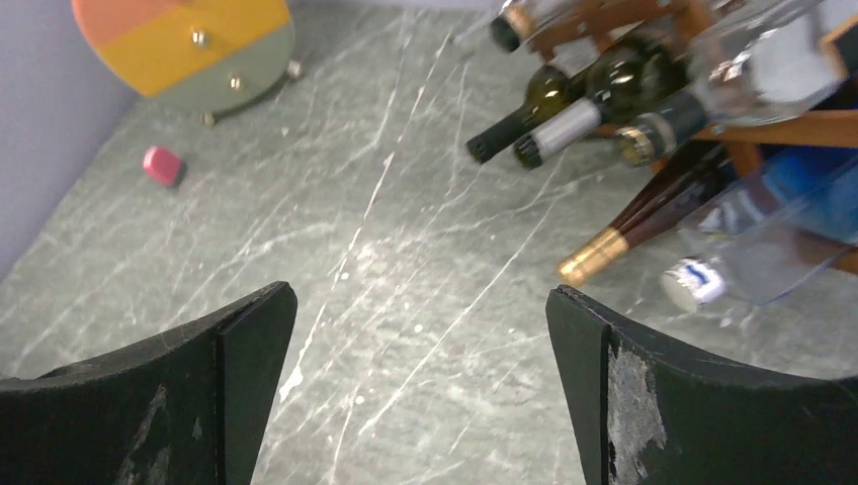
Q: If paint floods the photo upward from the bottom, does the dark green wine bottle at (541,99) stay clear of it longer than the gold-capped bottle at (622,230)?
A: yes
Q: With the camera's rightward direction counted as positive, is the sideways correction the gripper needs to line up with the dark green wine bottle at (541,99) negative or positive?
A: positive
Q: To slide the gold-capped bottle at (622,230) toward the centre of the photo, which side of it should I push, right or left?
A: right
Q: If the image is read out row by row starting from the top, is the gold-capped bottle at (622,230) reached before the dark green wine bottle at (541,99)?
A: no
